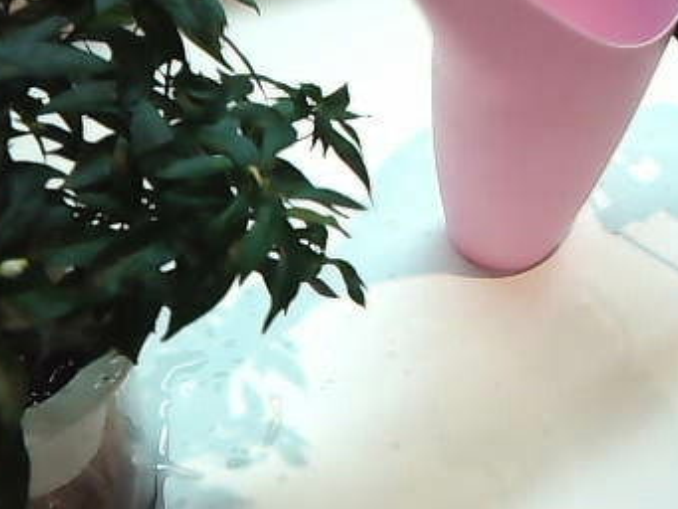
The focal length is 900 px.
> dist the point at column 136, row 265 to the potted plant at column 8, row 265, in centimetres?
4.0 centimetres
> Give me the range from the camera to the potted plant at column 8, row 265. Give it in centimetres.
17.5 centimetres
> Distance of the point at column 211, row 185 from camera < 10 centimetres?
No
